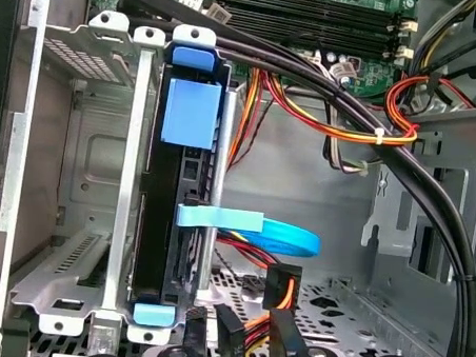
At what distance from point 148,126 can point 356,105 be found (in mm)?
140

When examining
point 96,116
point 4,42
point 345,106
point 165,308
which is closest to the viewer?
point 4,42

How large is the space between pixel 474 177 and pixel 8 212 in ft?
0.784

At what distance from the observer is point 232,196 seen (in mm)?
331

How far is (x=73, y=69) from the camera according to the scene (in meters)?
0.257

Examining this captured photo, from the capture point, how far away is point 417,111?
32.3 cm

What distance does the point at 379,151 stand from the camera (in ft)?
0.827

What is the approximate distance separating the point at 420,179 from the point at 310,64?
94 millimetres

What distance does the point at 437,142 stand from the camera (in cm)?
28.5

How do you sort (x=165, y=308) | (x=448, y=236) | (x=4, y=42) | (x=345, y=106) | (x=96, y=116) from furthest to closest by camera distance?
1. (x=96, y=116)
2. (x=345, y=106)
3. (x=448, y=236)
4. (x=165, y=308)
5. (x=4, y=42)

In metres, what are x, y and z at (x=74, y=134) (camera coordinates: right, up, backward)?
(-0.124, 0.033, -0.307)

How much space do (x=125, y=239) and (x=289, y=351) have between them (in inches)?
3.26

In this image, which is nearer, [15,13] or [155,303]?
[15,13]

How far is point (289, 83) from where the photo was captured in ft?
1.067

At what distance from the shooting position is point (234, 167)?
32.0cm

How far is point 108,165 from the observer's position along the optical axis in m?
0.312

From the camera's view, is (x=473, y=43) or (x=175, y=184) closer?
(x=175, y=184)

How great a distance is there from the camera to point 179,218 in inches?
6.25

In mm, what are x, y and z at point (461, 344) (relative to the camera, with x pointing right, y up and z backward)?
(108, -81, -210)

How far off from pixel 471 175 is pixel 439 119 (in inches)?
1.83

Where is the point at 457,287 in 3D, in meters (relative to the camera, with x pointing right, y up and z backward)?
(0.110, -0.055, -0.217)

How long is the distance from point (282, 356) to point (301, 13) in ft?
0.839

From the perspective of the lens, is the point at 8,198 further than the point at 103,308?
No
